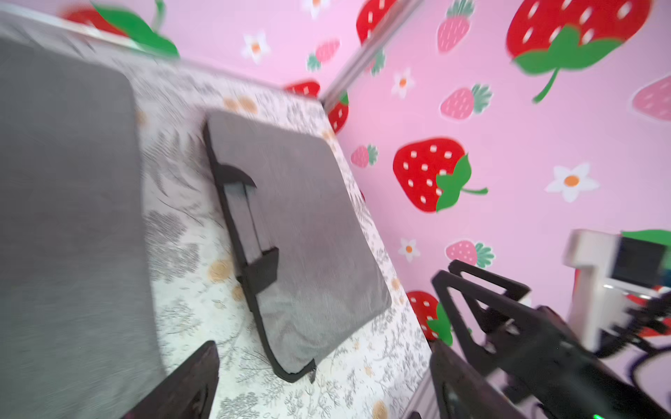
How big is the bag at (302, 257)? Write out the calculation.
Physical size ≈ 38.9 cm
Edge pixels: (249, 118), (337, 347)
Size in the image = √((337 - 249)² + (347 - 118)²) = 245 px
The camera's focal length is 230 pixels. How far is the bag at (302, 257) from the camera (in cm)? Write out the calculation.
Distance from the camera = focal length × physical size / size in the image = 230 × 38.9 / 245 = 36.5 cm
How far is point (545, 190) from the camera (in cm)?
43.9
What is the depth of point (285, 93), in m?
0.584
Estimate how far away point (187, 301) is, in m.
0.285
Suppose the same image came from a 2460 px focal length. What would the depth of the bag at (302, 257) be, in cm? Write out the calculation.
Distance from the camera = focal length × physical size / size in the image = 2460 × 38.9 / 245 = 390.6 cm
